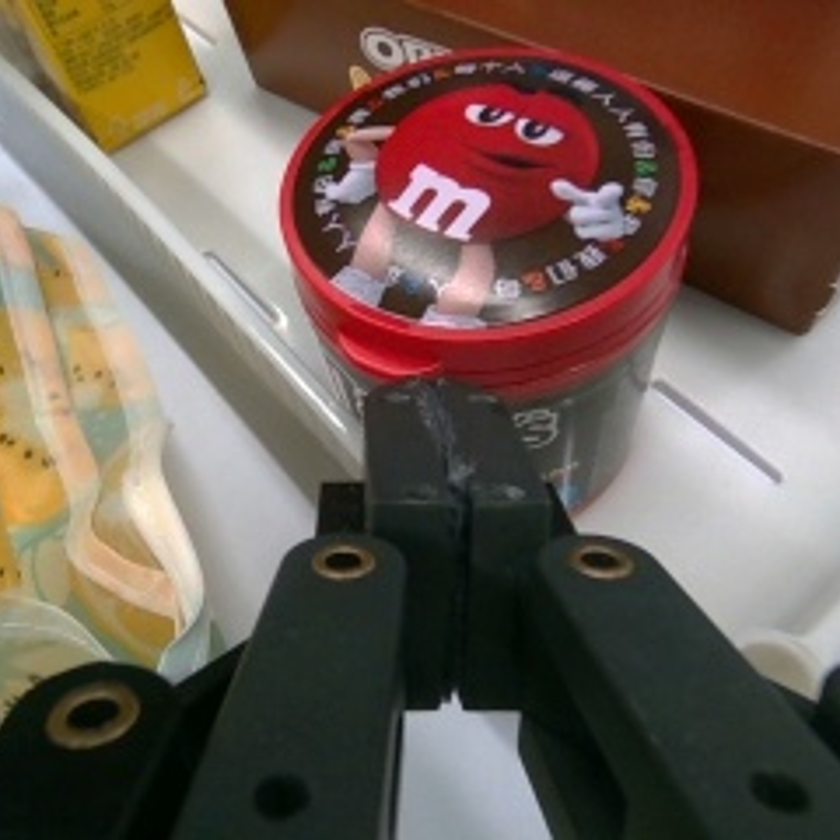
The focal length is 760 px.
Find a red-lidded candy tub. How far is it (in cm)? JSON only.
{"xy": [491, 180], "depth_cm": 11.4}
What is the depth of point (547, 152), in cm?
11.5
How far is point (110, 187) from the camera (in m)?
0.187
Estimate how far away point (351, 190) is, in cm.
11.8
